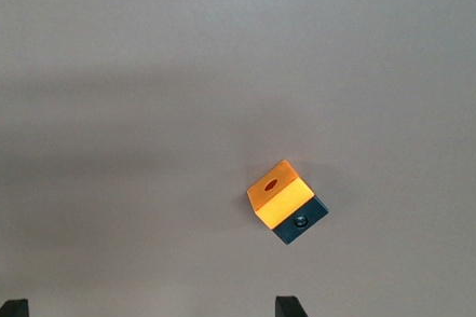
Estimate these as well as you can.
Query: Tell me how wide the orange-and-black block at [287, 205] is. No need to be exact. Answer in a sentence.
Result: The orange-and-black block at [287, 205] has a width of 73 millimeters.
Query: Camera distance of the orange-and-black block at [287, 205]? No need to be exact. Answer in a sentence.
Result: Seen from the camera, the orange-and-black block at [287, 205] lies at a depth of 531 millimeters.
